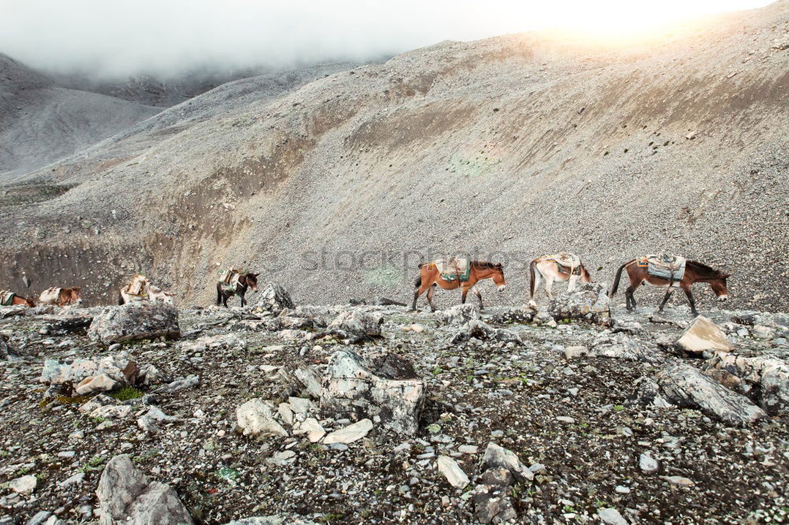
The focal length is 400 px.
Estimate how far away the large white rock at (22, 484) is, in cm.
421.1
